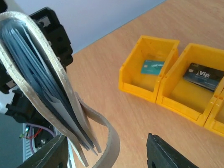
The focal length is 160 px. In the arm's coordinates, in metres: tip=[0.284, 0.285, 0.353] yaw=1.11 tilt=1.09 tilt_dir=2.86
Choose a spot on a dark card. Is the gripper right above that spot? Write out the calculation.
Dark card: pixel (204, 75)
Where the gripper would land: (107, 143)
Offset right in the picture: about 0.162 m
Offset up in the picture: about 0.243 m
Picture right, in the arm's axes = (cos(yaw), sin(yaw)) = (cos(1.11), sin(1.11)) = (0.445, 0.896)
Picture up, in the arm's axes = (-sin(yaw), cos(yaw)) = (-0.896, 0.445)
Move = offset right * picture right + offset up * picture up = 0.162 * (0.445, 0.896) + 0.243 * (-0.896, 0.445) = (-0.146, 0.253) m
Goal = tip + move = (0.284, 0.285) + (-0.146, 0.253) = (0.138, 0.538) m
Distance to move = sqrt((-0.146)^2 + 0.253^2) = 0.292 m
Lined up (within 0.02 m)? 0.292 >= 0.02, so no
